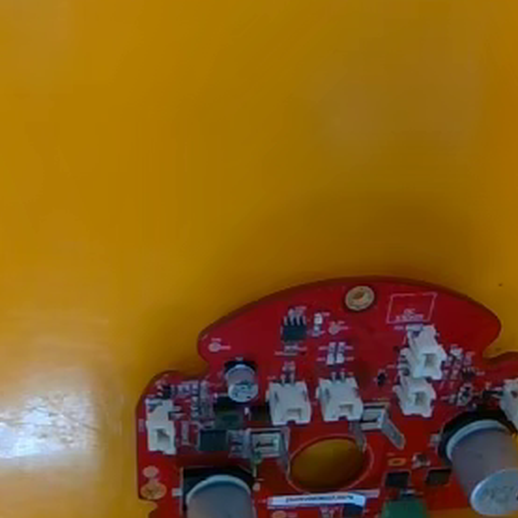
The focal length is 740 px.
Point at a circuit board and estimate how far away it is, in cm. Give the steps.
Position in the image: (320, 410)
Edges: (138, 492), (487, 352)
Apparent size = sqrt((487 - 138)^2 + (492 - 352)^2) = 376 px
Actual size: about 8.7 cm
Depth = focal length * actual size / apparent size = 740 * 8.7 / 376 = 17.1 cm
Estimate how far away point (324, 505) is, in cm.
18.1
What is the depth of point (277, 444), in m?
0.169
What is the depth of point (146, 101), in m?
0.147
